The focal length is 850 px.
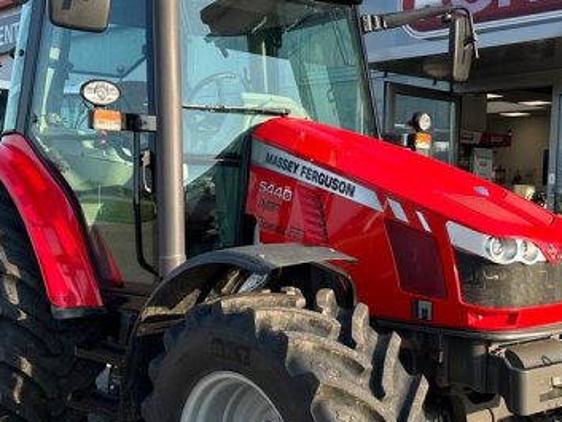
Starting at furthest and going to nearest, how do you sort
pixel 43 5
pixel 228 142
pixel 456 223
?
pixel 43 5 > pixel 228 142 > pixel 456 223

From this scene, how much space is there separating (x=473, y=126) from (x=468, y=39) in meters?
5.32

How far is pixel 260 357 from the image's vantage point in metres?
2.48

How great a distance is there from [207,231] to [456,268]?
1.16 metres

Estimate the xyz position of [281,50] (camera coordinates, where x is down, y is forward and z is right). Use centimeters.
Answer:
(-69, 373, 1)

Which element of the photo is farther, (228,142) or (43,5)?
(43,5)

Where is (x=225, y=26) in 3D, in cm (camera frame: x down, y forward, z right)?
(-76, 360, -23)

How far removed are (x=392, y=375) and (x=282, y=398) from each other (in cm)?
33

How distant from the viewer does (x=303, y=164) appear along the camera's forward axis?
10.6 feet

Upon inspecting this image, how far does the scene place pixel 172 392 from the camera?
280cm

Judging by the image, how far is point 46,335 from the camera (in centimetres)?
376

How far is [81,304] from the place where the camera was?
145 inches

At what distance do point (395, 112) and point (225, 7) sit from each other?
4.78m

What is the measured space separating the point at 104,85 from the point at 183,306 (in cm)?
90

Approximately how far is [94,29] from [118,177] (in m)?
0.97

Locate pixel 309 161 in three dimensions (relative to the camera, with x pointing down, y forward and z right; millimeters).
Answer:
(-183, 3206, 111)

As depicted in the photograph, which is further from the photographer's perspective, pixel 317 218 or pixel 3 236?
pixel 3 236

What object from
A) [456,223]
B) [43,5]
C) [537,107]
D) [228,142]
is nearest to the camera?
[456,223]

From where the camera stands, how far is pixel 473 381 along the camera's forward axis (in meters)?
2.80

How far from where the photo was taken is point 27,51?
4285mm

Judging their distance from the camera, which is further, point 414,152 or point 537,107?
point 537,107

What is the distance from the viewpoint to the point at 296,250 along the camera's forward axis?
2.84 metres

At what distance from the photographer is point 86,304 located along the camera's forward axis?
12.1 feet
